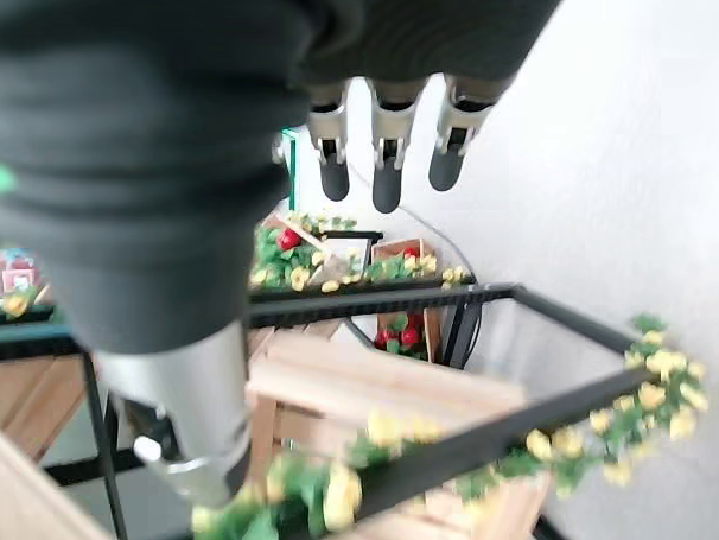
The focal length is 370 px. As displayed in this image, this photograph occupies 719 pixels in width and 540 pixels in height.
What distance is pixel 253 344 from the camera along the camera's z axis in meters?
0.546

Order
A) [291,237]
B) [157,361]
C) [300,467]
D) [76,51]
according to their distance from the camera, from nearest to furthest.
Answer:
[76,51] → [157,361] → [300,467] → [291,237]

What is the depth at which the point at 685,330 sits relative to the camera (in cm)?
59.3

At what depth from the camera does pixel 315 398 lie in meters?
0.443

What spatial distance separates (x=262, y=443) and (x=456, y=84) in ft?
1.993

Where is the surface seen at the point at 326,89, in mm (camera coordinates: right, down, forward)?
(-11, -58, 123)

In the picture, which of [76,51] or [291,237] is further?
[291,237]

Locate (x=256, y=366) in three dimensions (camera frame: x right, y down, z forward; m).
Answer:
(-0.136, 0.128, 0.483)

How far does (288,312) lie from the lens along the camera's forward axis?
58.1cm

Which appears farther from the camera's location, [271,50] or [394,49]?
[394,49]

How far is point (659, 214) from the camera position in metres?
0.623

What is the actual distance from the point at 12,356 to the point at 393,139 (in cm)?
50.3

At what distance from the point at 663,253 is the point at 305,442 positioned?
64.3cm

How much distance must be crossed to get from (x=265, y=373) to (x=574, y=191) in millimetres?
647

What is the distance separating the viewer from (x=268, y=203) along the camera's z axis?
62mm

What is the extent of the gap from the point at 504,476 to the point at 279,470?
0.786ft

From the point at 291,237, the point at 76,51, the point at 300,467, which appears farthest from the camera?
the point at 291,237

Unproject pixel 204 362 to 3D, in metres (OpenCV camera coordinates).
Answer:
(-0.027, 0.016, 0.063)

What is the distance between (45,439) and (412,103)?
1.020m

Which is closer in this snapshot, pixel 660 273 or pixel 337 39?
pixel 337 39

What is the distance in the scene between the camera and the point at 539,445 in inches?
15.13

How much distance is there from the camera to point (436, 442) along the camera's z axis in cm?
34.1

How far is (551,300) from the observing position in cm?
76.6
